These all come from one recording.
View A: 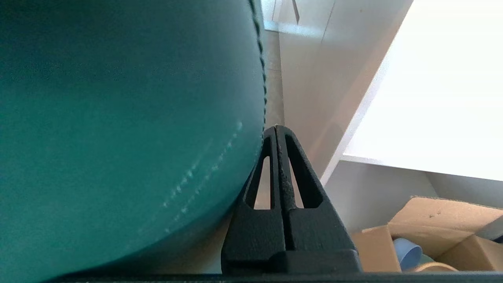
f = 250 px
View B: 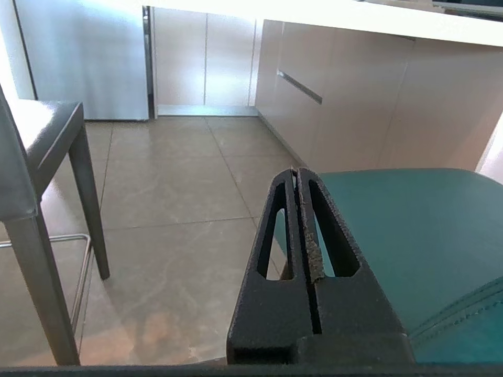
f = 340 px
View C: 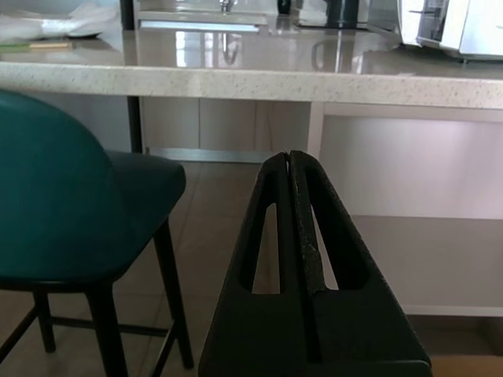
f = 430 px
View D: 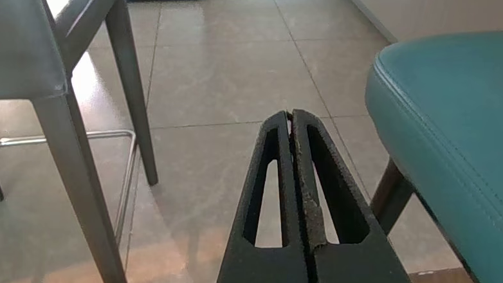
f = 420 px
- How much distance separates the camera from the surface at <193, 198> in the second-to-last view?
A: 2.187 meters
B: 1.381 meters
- A
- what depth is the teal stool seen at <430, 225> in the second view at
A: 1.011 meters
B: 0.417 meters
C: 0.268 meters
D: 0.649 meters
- B
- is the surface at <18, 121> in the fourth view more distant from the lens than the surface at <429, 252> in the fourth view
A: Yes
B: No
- A
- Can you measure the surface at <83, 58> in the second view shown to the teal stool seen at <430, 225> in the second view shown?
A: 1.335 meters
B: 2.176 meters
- B
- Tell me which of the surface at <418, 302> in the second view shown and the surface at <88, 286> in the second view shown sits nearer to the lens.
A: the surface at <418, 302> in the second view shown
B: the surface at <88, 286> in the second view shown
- A
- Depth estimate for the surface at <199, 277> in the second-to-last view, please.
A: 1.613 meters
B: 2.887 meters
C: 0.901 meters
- A
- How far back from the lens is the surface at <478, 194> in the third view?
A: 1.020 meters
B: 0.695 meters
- A
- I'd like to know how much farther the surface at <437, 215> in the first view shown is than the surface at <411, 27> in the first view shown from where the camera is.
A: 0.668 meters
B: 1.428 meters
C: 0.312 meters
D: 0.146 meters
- C
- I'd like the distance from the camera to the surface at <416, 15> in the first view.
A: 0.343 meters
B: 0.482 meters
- A
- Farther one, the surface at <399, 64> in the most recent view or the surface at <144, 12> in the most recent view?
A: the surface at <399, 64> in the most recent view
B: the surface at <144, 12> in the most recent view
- B
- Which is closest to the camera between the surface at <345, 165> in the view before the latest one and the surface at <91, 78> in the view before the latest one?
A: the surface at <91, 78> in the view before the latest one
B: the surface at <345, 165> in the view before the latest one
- A
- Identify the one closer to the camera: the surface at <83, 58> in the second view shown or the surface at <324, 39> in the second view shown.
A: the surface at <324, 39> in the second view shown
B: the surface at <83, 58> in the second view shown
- A
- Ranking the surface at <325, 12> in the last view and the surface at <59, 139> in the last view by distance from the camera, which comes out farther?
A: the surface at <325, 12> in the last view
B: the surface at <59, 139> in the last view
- A
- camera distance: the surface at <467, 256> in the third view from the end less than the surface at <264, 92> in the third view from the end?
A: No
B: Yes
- B
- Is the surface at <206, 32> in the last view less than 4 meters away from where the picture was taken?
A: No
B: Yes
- B
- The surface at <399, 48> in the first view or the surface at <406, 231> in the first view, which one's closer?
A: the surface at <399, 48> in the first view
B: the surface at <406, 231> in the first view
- A
